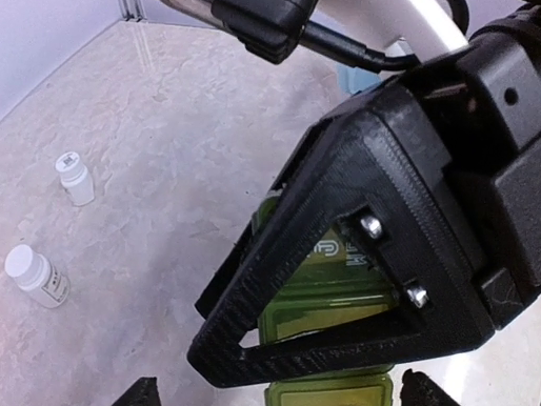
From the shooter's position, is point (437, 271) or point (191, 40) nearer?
point (437, 271)

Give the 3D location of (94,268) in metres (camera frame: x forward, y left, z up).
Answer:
(0.297, 0.154, -0.057)

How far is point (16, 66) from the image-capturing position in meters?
0.464

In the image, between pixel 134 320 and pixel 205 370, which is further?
pixel 134 320

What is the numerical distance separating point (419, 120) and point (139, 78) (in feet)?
1.547

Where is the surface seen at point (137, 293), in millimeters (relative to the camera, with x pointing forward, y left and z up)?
(282, 108, -73)

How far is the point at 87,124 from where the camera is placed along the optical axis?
0.413 meters

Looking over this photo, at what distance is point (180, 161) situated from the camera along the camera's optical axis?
365mm

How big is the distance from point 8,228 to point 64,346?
0.160 metres

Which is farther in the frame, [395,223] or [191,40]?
[191,40]

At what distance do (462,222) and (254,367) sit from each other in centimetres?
6.4

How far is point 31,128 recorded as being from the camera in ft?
1.387

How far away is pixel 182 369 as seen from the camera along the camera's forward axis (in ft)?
0.803

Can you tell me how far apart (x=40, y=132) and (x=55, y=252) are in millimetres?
201

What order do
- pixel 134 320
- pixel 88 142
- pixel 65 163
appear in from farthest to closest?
pixel 88 142
pixel 65 163
pixel 134 320

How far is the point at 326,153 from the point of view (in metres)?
0.073

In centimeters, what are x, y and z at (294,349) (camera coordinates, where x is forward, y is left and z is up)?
(9.2, -0.6, -3.8)

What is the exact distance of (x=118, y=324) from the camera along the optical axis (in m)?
0.266

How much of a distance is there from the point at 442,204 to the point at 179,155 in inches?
13.01

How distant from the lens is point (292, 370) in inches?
3.62

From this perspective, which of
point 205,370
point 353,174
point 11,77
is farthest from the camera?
point 11,77

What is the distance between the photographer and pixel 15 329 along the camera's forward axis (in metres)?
0.262

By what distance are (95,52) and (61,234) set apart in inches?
13.99
